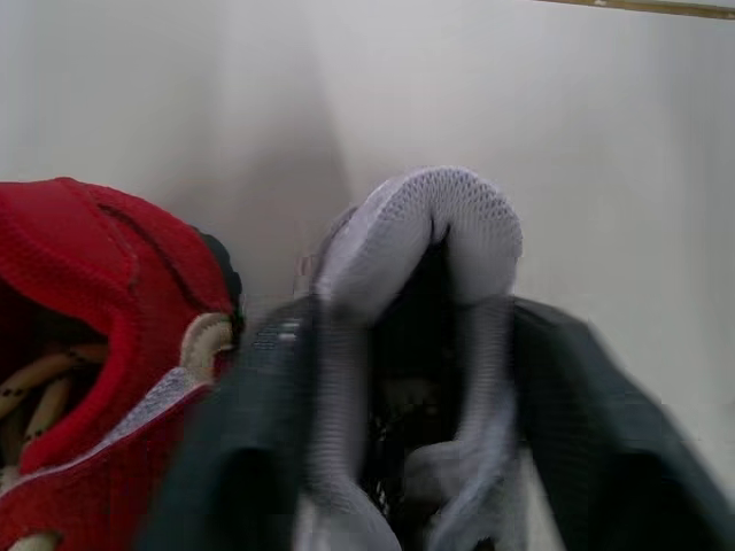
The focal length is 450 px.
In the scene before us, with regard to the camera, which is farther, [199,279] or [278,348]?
[199,279]

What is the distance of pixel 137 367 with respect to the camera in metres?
0.086

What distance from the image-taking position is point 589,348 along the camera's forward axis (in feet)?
0.233

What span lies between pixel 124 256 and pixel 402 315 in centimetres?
5.8

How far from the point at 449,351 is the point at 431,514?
0.031 metres

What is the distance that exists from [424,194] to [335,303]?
0.085 ft

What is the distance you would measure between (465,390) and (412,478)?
1.9 centimetres

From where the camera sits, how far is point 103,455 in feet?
0.255

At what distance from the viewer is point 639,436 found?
0.058 metres

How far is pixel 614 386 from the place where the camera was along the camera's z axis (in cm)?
6.4

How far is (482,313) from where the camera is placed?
3.47 inches

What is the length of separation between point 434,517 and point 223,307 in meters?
0.067

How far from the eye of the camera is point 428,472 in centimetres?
7.9

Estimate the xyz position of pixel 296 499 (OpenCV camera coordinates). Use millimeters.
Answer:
(-11, 34, 69)

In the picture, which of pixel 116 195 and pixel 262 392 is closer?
pixel 262 392

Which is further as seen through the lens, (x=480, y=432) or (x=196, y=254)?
(x=196, y=254)

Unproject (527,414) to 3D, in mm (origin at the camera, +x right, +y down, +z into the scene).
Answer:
(28, 25, 80)

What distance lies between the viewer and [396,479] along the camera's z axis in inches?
3.39

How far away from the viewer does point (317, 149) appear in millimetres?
140

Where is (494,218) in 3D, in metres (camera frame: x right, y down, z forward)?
(0.023, -0.010, 0.084)
